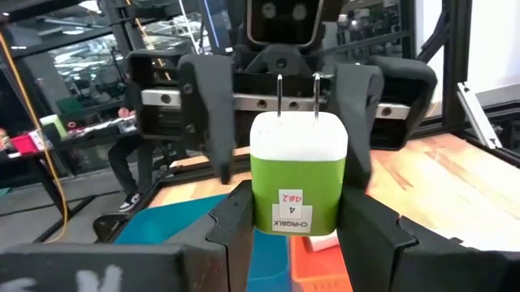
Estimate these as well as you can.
The green charger cube at (296, 182) — how long is it?
1. 45 millimeters
2. 73 millimeters
1. 45 millimeters
What would you say the width of the green charger cube at (296, 182) is?
1. 7 millimeters
2. 3 millimeters
3. 15 millimeters
4. 31 millimeters
4. 31 millimeters
